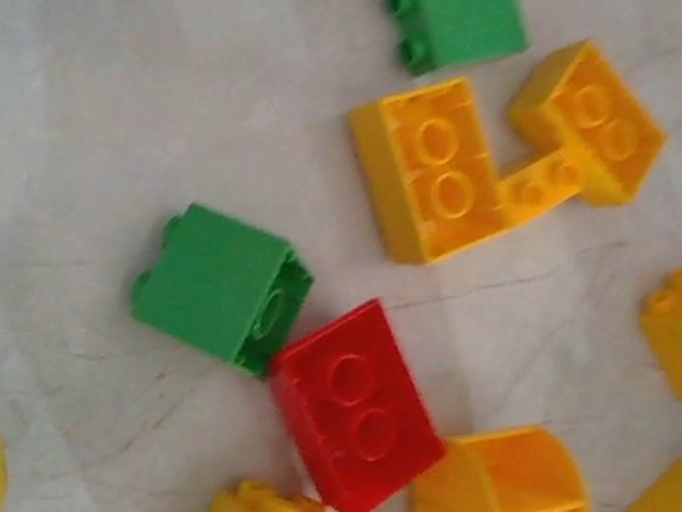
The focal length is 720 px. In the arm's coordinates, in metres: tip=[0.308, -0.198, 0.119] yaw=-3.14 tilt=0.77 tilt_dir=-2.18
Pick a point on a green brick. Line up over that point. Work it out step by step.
Green brick: at (222, 284)
Going straight down, the gripper lands at: (150, 370)
Offset right in the image ≈ 0.009 m
Offset up in the image ≈ 0.022 m
Image right, in the arm's axes = (cos(yaw), sin(yaw)) = (cos(-3.14), sin(-3.14)) = (-1.000, -0.002)
Image up, in the arm's axes = (-sin(yaw), cos(yaw)) = (0.002, -1.000)
Move = offset right · image right + offset up · image up = 0.009 · (-1.000, -0.002) + 0.022 · (0.002, -1.000) = (-0.009, -0.022) m
Target = tip + move = (0.308, -0.198) + (-0.009, -0.022) = (0.299, -0.220) m
Length of the move = √((-0.009)² + (-0.022)²) = 0.024 m
Lined up already (within 0.02 m)? 0.024 ≥ 0.02, so no
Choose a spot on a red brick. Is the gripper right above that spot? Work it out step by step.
Red brick: at (355, 405)
Going straight down, the gripper lands at: (150, 370)
Offset right in the image ≈ 0.047 m
Offset up in the image ≈ -0.009 m
Image right, in the arm's axes = (cos(yaw), sin(yaw)) = (cos(-3.14), sin(-3.14)) = (-1.000, -0.002)
Image up, in the arm's axes = (-sin(yaw), cos(yaw)) = (0.002, -1.000)
Move = offset right · image right + offset up · image up = 0.047 · (-1.000, -0.002) + (-0.009) · (0.002, -1.000) = (-0.047, 0.009) m
Target = tip + move = (0.308, -0.198) + (-0.047, 0.009) = (0.261, -0.189) m
Length of the move = √((-0.047)² + 0.009²) = 0.048 m
Lined up (within 0.02 m)? 0.048 ≥ 0.02, so no
